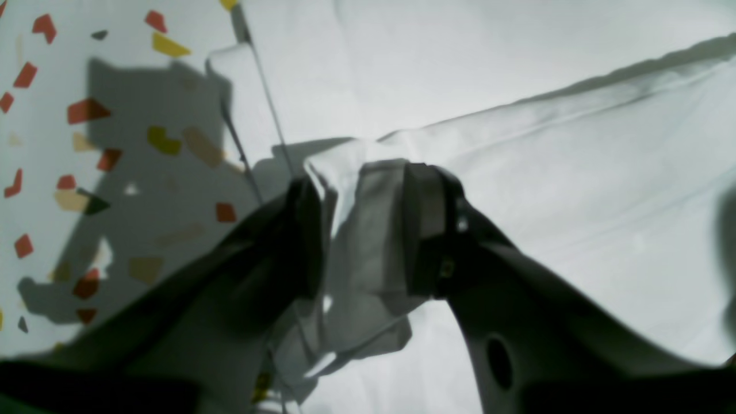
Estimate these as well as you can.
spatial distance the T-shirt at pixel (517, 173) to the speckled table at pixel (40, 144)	19 centimetres.
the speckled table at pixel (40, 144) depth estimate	11 centimetres.
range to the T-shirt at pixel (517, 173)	15 centimetres.
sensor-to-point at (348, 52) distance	13 centimetres.
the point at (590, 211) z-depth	16 centimetres.
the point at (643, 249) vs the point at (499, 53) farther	The point at (643, 249).
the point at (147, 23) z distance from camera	11 centimetres.
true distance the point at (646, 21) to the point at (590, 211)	10 centimetres.
